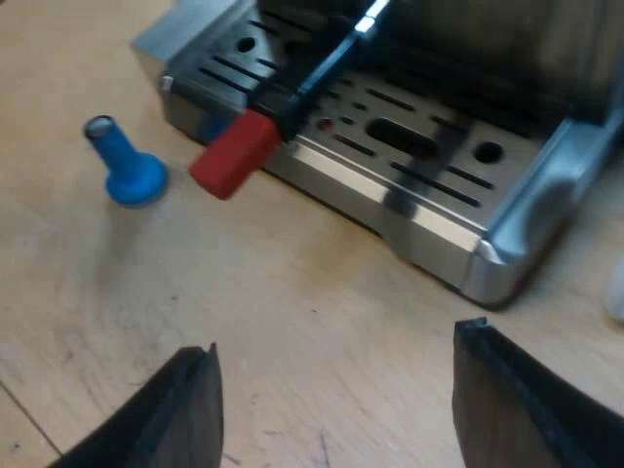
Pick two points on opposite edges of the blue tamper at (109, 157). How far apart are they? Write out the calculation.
Physical size: about 7.4 cm
Opposite edges: (83, 134), (157, 198)
Apparent size = sqrt((157 - 83)^2 + (198 - 134)^2) = 98 px
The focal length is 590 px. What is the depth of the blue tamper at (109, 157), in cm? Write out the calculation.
Distance = focal length * physical size / apparent size = 590 * 7.4 / 98 = 44.6 cm
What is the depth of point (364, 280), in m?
0.415
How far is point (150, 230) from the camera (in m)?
0.472
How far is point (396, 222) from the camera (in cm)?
38.3
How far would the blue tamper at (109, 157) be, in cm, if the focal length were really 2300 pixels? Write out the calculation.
Distance = focal length * physical size / apparent size = 2300 * 7.4 / 98 = 173.7 cm
